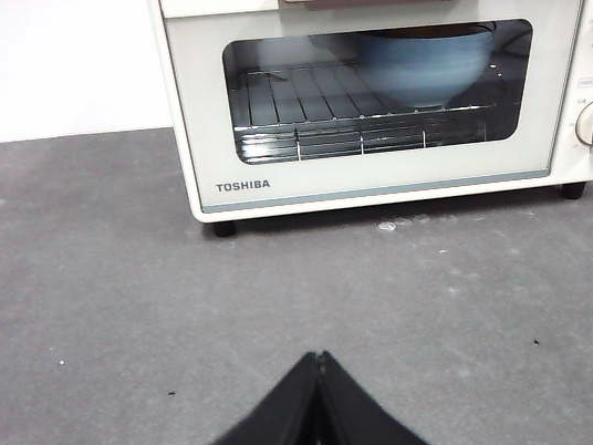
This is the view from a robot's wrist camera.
how much sideways and how much vertical for the gripper to target the oven @ (396, 166)
I need it in metres.
Answer: Right by 0.062 m, up by 0.006 m.
how much sideways and how much vertical for the gripper to target the bowl @ (422, 64)
I need it in metres.
Answer: Right by 0.073 m, up by 0.080 m.
How far ahead, along the approach direction, is the bowl @ (422, 64) from the gripper fingers (metres)?
Answer: 0.280 m.
Quick check: fingertips to the oven @ (396, 166), along the approach axis, how far (metres)?
Answer: 0.296 m.
